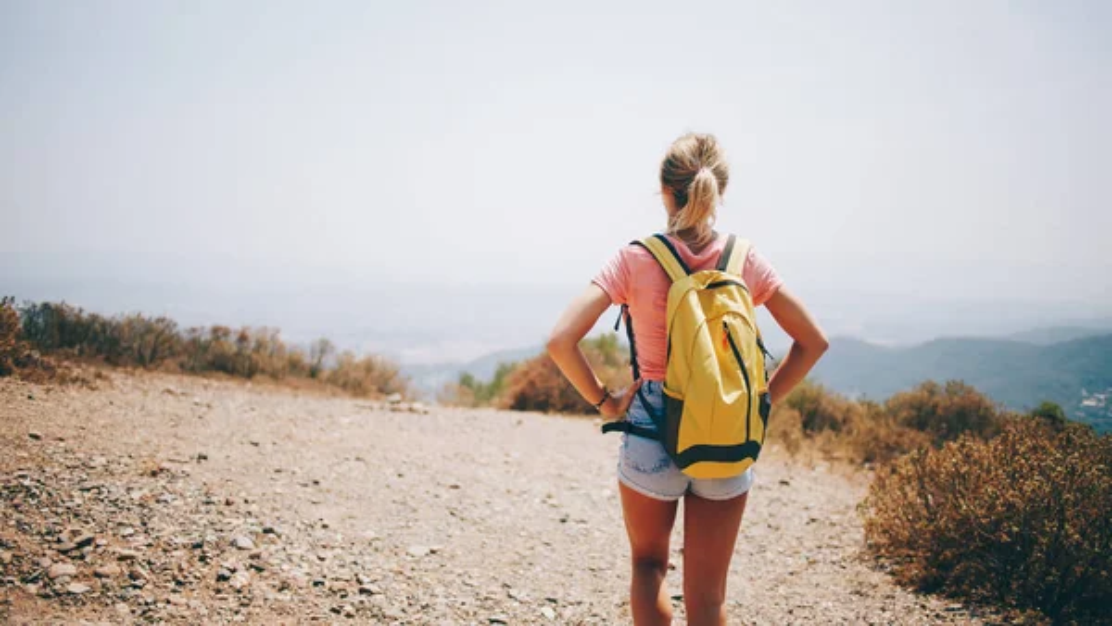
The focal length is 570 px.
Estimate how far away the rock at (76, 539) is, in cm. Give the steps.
Edges: (52, 546), (94, 533)
Physical size: about 26.8 cm
Apparent size = sqrt((94 - 52)^2 + (546 - 533)^2) = 44 px
Distance from the camera = focal length * physical size / apparent size = 570 * 26.8 / 44 = 347.2 cm
